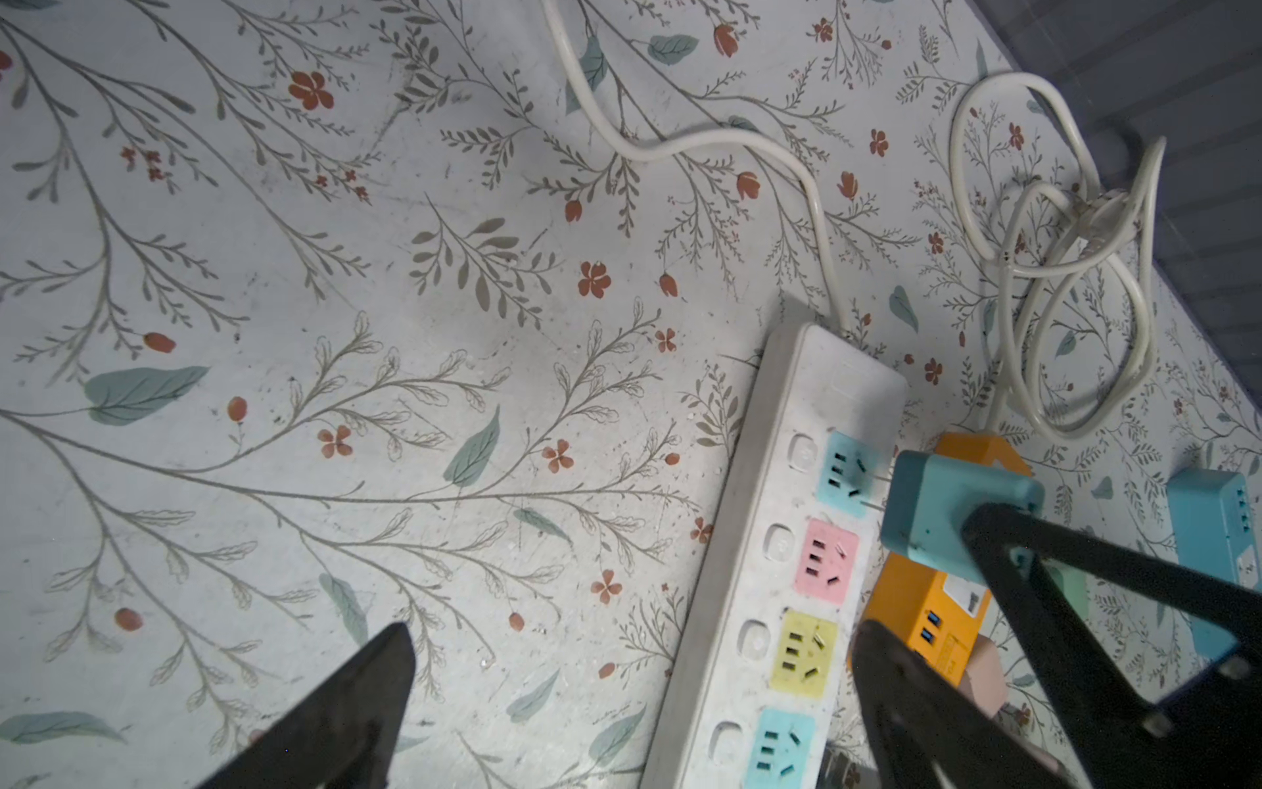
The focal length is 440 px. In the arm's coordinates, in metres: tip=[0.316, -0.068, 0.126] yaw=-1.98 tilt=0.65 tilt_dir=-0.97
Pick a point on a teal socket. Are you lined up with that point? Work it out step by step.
Teal socket: at (843, 475)
Where the gripper would land if lowered straight down: (536, 531)
Offset right in the picture ≈ 0.148 m
Offset up in the picture ≈ 0.021 m
Picture right, in the arm's axes = (cos(yaw), sin(yaw)) = (cos(-1.98), sin(-1.98)) = (-0.398, -0.917)
Picture up, in the arm's axes = (-sin(yaw), cos(yaw)) = (0.917, -0.398)
Move = offset right × picture right + offset up × picture up = 0.148 × (-0.398, -0.917) + 0.021 × (0.917, -0.398) = (-0.040, -0.144) m
Target = tip + move = (0.316, -0.068) + (-0.040, -0.144) = (0.276, -0.212) m
Length of the move = √((-0.040)² + (-0.144)²) = 0.149 m
Lined up (within 0.02 m)? 0.149 ≥ 0.02, so no
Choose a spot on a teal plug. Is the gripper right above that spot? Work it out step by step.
Teal plug: at (948, 509)
Where the gripper would land if lowered straight down: (536, 531)
Offset right in the picture ≈ 0.145 m
Offset up in the picture ≈ 0.013 m
Picture right, in the arm's axes = (cos(yaw), sin(yaw)) = (cos(-1.98), sin(-1.98)) = (-0.398, -0.917)
Picture up, in the arm's axes = (-sin(yaw), cos(yaw)) = (0.917, -0.398)
Move = offset right × picture right + offset up × picture up = 0.145 × (-0.398, -0.917) + 0.013 × (0.917, -0.398) = (-0.046, -0.138) m
Target = tip + move = (0.316, -0.068) + (-0.046, -0.138) = (0.270, -0.206) m
Length of the move = √((-0.046)² + (-0.138)²) = 0.145 m
Lined up (within 0.02 m)? 0.145 ≥ 0.02, so no
